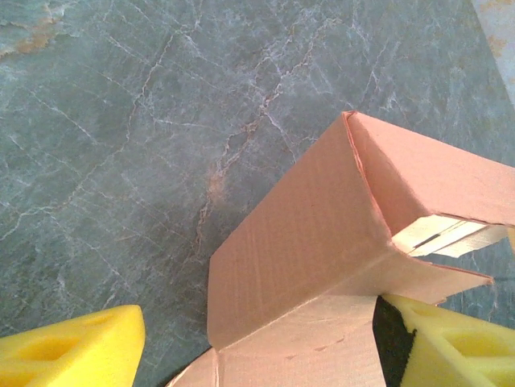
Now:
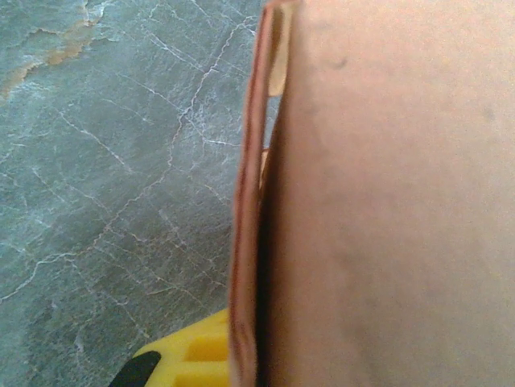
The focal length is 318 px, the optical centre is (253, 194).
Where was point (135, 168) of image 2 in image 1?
[99, 140]
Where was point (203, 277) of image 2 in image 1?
[160, 227]
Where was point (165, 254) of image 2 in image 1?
[128, 208]
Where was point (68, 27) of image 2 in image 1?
[35, 23]
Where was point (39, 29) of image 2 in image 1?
[9, 22]
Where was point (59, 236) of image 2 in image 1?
[38, 193]
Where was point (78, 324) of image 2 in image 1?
[59, 265]
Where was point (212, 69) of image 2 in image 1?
[157, 64]
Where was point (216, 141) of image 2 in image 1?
[164, 121]
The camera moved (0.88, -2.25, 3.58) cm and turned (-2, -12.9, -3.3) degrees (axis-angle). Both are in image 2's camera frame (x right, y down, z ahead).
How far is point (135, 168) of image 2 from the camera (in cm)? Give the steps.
Match in image 1: (99, 140)
Lens distortion: small
With the camera's turn undone = (99, 140) rotated by (2, 12.9, 3.3) degrees = (183, 127)
Shift in x = 183 - 135 = 48 px
Pixels from centre = 183 - 253 = -70 px
Depth = (focal length * move right - pixels from centre * move ahead) / shift = (318 * 0.88 - (-70) * 3.58) / 48 = (279.84 - (-250.6)) / 48 = 530.44 / 48 = 11.1 cm
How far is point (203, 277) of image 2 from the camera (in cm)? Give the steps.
Match in image 1: (160, 227)
Lens distortion: small
With the camera's turn undone = (160, 227) rotated by (2, 12.9, 3.3) degrees = (233, 212)
Shift in y = 212 - 277 = -65 px
Pixels from centre = 212 - 194 = 18 px
Depth = (focal length * move down - pixels from centre * move ahead) / shift = (318 * (-2.25) - 18 * 3.58) / (-65) = (-715.5 - 64.44) / (-65) = -779.94 / (-65) = 12.0 cm
